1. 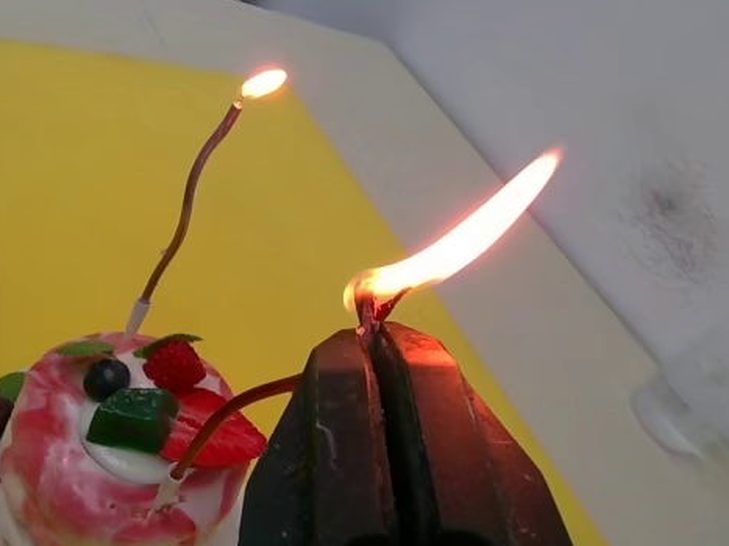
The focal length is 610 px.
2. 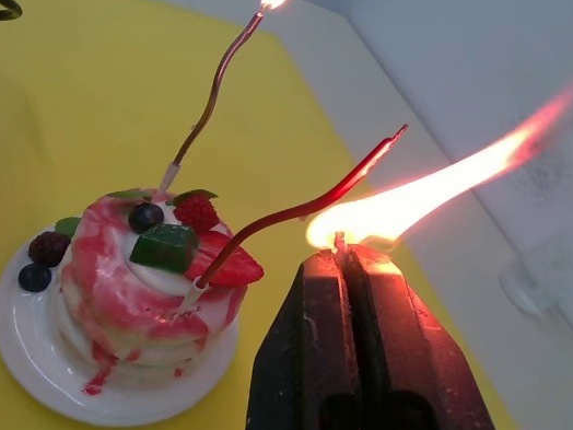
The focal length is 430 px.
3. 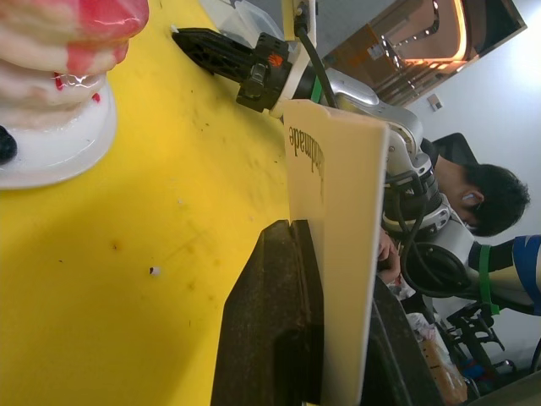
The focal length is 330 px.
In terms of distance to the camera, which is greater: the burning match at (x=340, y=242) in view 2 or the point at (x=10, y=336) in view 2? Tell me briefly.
Looks like the point at (x=10, y=336) in view 2.
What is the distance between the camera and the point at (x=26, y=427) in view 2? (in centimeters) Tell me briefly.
It's about 18.9 centimeters away.
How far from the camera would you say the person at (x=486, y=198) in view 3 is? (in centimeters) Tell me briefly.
88.6 centimeters or so.
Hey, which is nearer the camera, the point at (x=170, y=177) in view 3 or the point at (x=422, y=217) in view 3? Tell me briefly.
That would be the point at (x=170, y=177) in view 3.
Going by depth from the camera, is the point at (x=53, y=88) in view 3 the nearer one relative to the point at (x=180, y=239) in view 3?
Yes
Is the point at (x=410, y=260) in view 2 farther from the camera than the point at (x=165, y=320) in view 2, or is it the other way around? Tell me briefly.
Looks like the point at (x=410, y=260) in view 2.
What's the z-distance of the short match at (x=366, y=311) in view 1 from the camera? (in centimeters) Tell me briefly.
The short match at (x=366, y=311) in view 1 sits about 10.4 centimeters away.
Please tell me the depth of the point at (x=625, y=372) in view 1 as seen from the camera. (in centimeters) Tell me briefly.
Estimated at 58.5 centimeters.
